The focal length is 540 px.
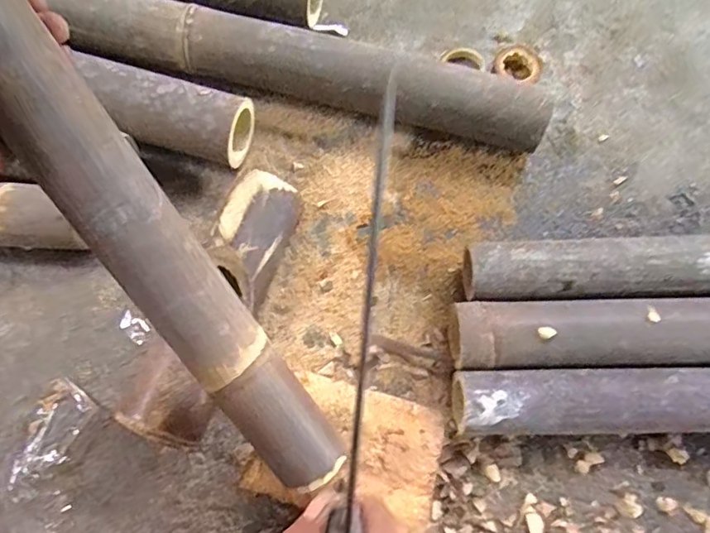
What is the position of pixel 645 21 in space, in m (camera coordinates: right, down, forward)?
(0.372, -0.314, 0.684)

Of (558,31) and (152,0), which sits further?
(558,31)

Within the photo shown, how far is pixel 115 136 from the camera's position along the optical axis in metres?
0.349

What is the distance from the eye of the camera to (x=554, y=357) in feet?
1.643

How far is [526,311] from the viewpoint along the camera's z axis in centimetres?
51.7

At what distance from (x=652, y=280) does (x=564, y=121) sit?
225 millimetres

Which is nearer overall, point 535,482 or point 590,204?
point 535,482

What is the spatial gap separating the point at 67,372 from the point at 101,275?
0.354ft

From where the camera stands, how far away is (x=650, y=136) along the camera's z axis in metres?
0.636

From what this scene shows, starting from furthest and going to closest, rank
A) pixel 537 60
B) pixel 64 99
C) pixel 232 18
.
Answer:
pixel 537 60
pixel 232 18
pixel 64 99

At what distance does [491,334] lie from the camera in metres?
0.493

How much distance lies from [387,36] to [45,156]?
478mm

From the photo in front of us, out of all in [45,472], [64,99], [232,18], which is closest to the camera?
[64,99]

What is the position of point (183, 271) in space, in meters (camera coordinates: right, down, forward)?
(-0.120, 0.003, 0.374)

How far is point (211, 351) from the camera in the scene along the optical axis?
0.388m

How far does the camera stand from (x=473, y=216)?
60.2 centimetres

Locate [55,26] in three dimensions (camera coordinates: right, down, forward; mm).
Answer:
(-200, -160, 357)

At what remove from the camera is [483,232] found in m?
0.595

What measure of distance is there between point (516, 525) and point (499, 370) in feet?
0.476

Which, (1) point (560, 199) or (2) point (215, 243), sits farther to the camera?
(1) point (560, 199)

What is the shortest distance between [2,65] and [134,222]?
116mm

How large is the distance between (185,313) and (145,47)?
16.10 inches

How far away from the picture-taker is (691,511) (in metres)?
0.502
